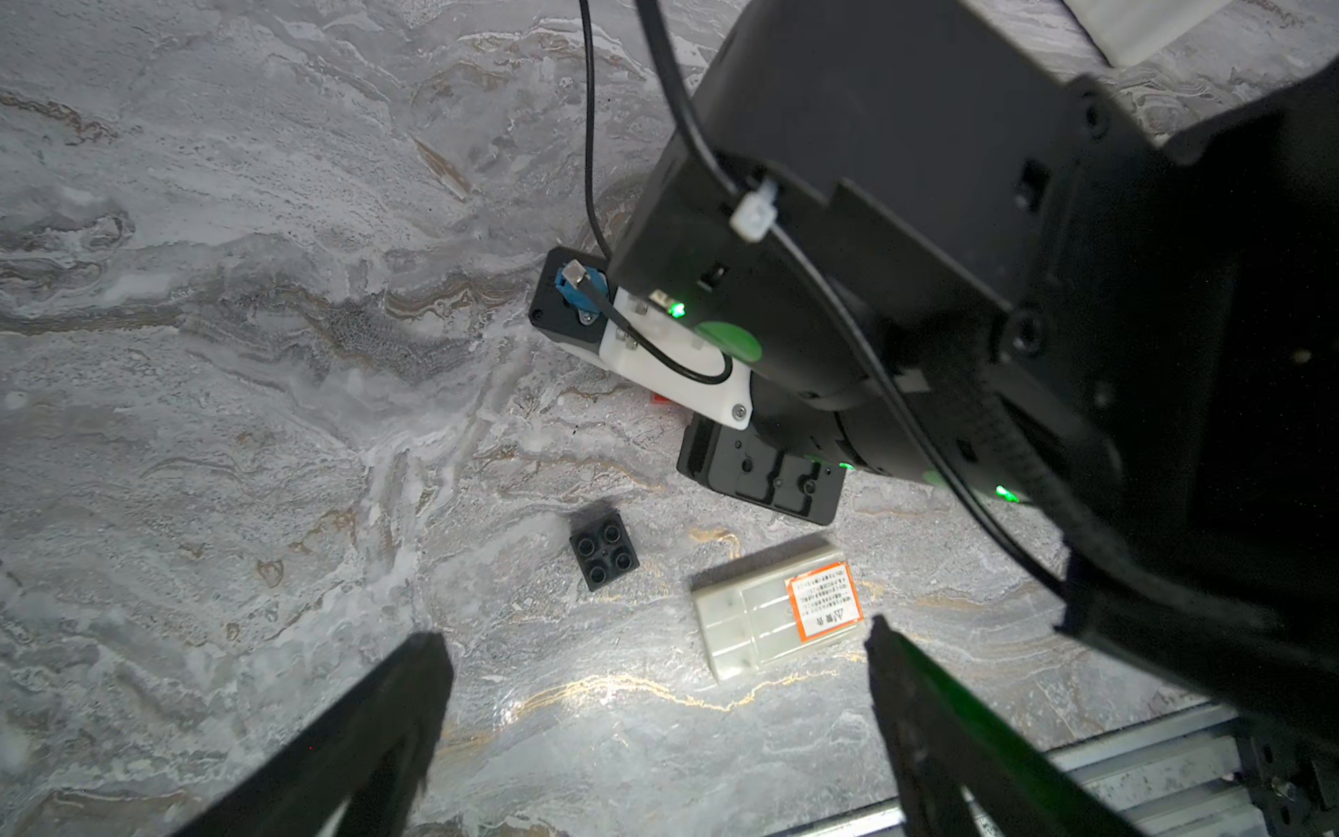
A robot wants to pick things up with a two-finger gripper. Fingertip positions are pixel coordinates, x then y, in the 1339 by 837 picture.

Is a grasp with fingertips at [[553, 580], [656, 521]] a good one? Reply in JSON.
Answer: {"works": true}

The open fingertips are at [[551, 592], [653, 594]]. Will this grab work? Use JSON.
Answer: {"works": false, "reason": "slips"}

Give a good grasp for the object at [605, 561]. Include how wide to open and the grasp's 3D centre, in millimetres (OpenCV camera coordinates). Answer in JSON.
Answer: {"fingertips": [[563, 568], [646, 529]], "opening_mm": 53, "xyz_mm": [-33, 86, 282]}

